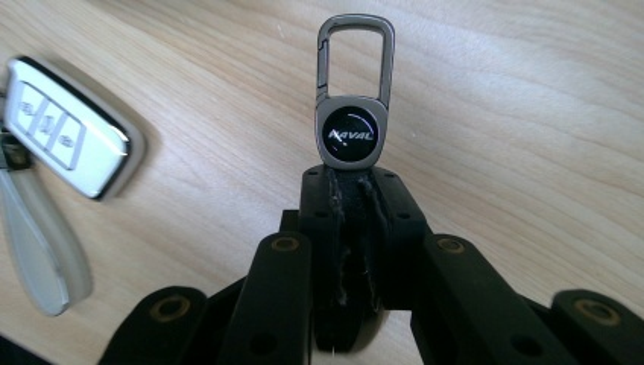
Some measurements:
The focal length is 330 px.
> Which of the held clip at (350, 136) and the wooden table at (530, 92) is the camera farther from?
the wooden table
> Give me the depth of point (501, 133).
~15.0 centimetres
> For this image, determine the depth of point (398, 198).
~8.7 centimetres
